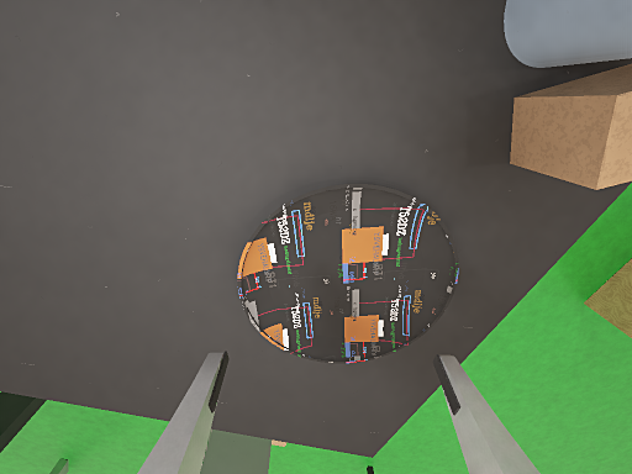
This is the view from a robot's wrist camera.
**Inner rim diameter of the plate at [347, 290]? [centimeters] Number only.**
22

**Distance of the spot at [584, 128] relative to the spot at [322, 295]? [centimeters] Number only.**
24

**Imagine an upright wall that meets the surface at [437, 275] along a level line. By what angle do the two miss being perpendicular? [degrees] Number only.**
23

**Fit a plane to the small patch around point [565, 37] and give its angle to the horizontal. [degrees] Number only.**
88

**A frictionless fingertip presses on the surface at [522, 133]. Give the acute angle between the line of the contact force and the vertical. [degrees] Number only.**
90

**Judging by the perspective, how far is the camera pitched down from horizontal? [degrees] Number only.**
63

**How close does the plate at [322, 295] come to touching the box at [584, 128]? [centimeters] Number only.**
8

